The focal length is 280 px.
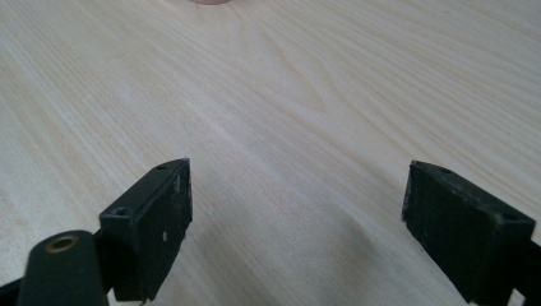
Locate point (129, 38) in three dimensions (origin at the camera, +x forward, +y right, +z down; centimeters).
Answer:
(15.9, -8.1, -6.6)

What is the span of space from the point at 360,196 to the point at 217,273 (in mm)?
68

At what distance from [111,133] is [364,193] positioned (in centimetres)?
11.9

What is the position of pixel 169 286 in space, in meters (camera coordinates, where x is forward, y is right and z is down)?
(0.100, -0.036, 0.048)

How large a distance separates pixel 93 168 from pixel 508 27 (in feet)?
0.888

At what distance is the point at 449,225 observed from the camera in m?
0.074

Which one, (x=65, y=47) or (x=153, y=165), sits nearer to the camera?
(x=153, y=165)

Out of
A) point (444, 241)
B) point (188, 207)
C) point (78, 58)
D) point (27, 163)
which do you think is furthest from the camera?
point (78, 58)

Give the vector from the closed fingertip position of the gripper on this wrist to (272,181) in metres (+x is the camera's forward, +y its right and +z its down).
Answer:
(0.010, -0.008, 0.006)

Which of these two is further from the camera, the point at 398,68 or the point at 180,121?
the point at 398,68

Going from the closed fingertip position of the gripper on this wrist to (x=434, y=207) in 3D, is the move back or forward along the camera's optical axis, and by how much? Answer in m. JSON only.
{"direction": "back", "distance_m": 0.033}

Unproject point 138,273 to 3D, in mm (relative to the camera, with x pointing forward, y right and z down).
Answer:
(61, -29, 27)

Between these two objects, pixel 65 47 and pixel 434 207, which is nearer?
pixel 434 207

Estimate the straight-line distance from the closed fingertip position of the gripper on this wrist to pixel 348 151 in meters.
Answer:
0.037

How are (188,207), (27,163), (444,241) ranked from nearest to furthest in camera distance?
(444,241) < (188,207) < (27,163)

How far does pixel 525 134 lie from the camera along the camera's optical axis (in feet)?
0.481

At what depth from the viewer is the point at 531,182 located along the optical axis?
0.132m

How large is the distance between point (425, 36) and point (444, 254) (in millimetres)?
158

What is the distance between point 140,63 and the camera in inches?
5.91

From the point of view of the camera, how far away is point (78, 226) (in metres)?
0.107

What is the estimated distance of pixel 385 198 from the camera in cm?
12.3

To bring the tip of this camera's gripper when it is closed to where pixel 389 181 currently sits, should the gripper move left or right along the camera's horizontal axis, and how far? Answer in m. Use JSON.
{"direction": "right", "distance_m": 0.046}

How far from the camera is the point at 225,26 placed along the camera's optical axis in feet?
0.558

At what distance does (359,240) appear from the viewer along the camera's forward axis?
0.371 ft

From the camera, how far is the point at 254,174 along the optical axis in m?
0.124

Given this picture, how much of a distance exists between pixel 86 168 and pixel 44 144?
24 millimetres

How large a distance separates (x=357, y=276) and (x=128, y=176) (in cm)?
10.2
